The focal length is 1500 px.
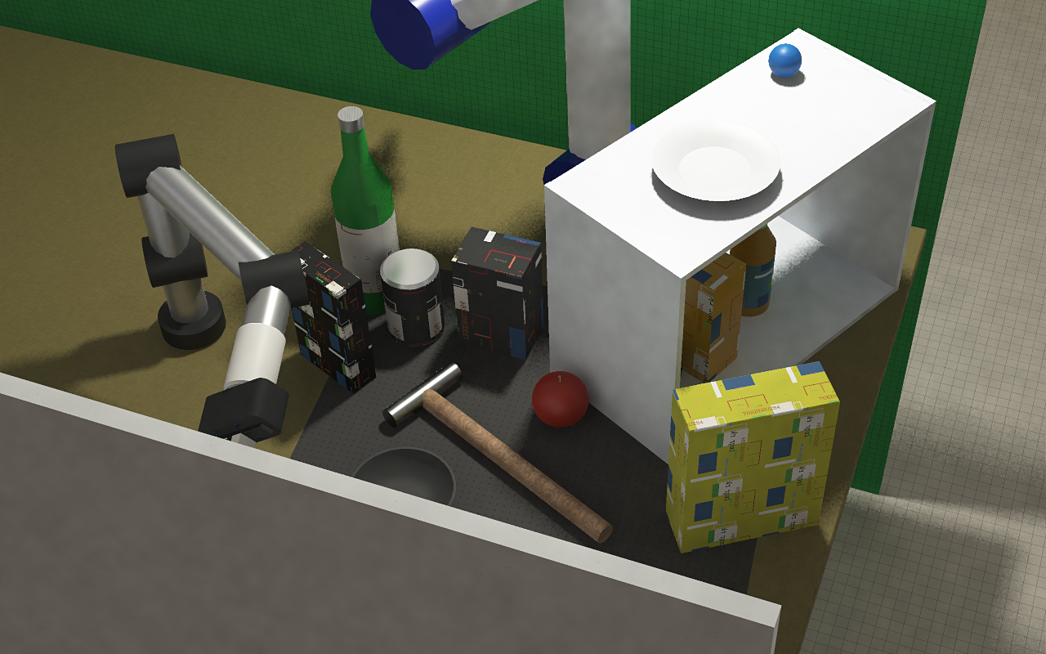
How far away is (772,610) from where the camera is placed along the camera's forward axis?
1076 millimetres

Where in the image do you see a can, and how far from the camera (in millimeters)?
(413, 297), 1859 millimeters

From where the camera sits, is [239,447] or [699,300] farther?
[699,300]

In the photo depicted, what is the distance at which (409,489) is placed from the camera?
175.8 centimetres

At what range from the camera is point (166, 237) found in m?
1.82

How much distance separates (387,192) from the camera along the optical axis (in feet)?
6.08

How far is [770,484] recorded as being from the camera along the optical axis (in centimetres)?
163.0

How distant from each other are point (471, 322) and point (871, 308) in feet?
1.71

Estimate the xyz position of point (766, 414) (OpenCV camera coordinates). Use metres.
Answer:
(0.251, 0.091, 1.546)

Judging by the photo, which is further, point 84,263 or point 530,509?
point 84,263

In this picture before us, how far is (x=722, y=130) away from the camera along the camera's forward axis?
67.06 inches

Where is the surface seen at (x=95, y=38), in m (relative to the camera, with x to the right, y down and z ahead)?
(-0.706, -0.475, 2.467)

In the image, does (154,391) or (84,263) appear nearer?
(154,391)

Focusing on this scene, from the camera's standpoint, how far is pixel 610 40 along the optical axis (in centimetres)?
180.2

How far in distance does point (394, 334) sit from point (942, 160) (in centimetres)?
77.0

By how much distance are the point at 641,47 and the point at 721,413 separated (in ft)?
2.30

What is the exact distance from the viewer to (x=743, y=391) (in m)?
1.57

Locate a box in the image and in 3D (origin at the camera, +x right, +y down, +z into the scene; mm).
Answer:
(498, 292), at (-30, -43, 1832)

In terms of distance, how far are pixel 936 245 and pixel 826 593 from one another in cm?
87.2
